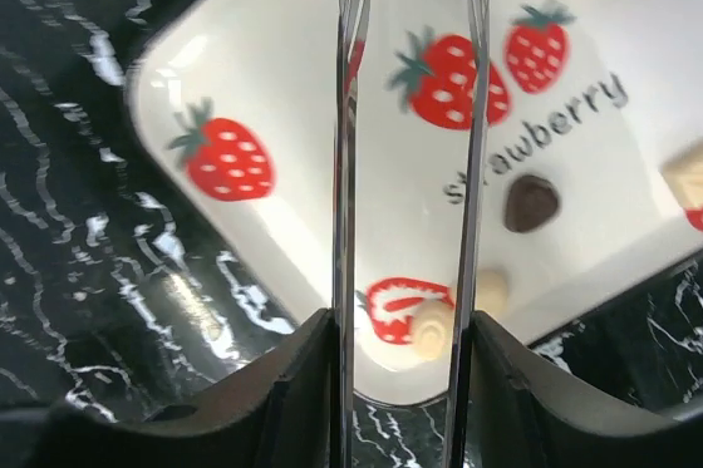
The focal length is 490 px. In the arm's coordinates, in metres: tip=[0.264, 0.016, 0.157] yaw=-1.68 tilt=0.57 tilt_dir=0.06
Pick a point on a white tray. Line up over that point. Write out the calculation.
White tray: at (252, 48)
Going straight down, the gripper lands at: (430, 214)
Offset right in the picture ≈ -0.095 m
Offset up in the picture ≈ 0.091 m
Picture right, in the arm's axes = (cos(yaw), sin(yaw)) = (cos(-1.68), sin(-1.68)) = (-0.109, -0.994)
Picture up, in the arm's axes = (-sin(yaw), cos(yaw)) = (0.994, -0.109)
Move = offset right * picture right + offset up * picture up = -0.095 * (-0.109, -0.994) + 0.091 * (0.994, -0.109) = (0.101, 0.085) m
New position = tip + move = (0.264, 0.016) + (0.101, 0.085) = (0.365, 0.101) m
Length of the move = sqrt(0.101^2 + 0.085^2) = 0.132 m
Lined up to begin with (within 0.02 m)? 0.132 >= 0.02, so no
